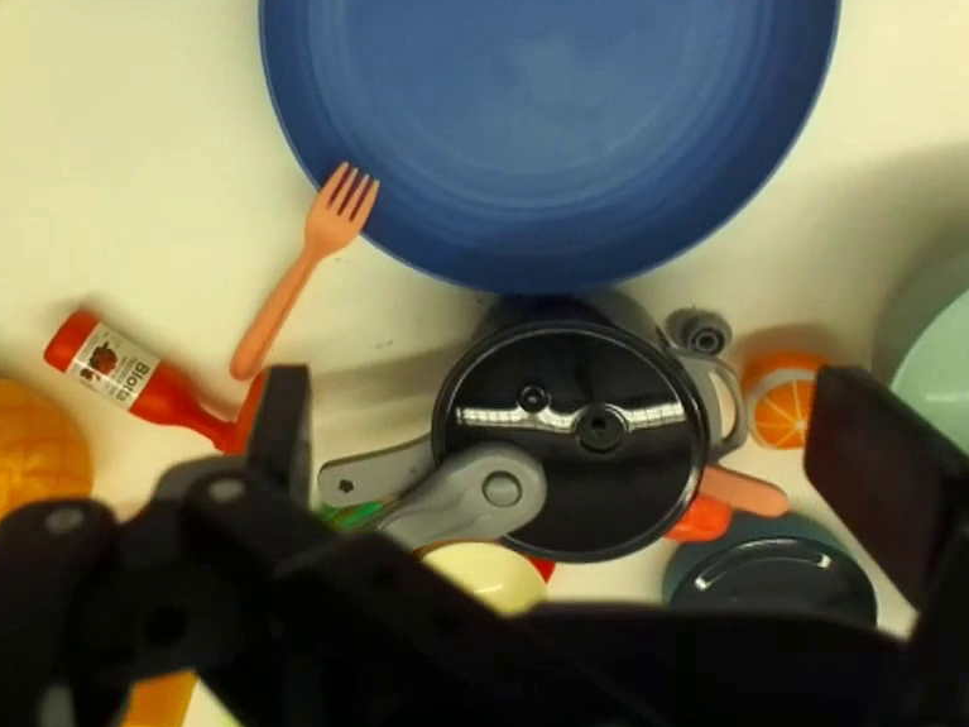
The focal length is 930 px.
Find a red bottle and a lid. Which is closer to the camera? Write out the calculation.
Red bottle: pixel (95, 352), depth ≈ 48.2 cm
Lid: pixel (566, 390), depth ≈ 41.6 cm
Comparison: 41.6 < 48.2
Answer: lid
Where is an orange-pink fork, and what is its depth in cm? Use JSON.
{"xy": [348, 197], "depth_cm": 44.0}
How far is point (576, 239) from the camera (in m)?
0.467
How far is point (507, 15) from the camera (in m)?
0.439
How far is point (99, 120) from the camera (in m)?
0.467
